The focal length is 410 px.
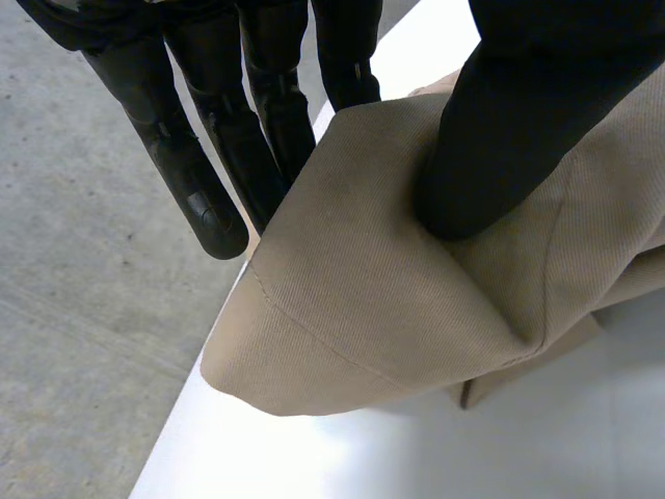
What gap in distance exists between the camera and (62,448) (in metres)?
0.476

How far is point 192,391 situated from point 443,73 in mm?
481

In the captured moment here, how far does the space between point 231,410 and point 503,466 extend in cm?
29.3

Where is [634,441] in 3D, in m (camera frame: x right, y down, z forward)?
(0.096, 0.060, 0.129)

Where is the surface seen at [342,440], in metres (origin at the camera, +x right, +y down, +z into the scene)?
(0.005, 0.110, 0.238)

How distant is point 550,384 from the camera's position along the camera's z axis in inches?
6.25

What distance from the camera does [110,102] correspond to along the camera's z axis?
0.623 meters

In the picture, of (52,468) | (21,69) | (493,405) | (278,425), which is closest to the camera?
(493,405)

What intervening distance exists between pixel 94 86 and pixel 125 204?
0.629 ft

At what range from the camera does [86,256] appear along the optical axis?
1.792 ft

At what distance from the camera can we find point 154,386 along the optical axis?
1.809 ft

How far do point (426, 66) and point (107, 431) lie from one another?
59.7 centimetres

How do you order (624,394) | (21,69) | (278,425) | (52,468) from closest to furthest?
(624,394) → (278,425) → (52,468) → (21,69)

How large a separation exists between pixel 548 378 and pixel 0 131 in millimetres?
669

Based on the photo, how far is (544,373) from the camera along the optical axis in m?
0.163

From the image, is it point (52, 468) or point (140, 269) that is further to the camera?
point (140, 269)

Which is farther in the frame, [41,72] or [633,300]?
[41,72]

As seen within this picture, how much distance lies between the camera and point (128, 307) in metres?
0.560

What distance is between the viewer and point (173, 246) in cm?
62.0

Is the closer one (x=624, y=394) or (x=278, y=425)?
(x=624, y=394)

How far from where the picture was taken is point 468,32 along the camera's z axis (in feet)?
1.442

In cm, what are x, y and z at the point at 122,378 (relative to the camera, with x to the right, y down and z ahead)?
(-27.7, 16.5, 53.1)

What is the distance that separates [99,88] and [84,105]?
40 mm
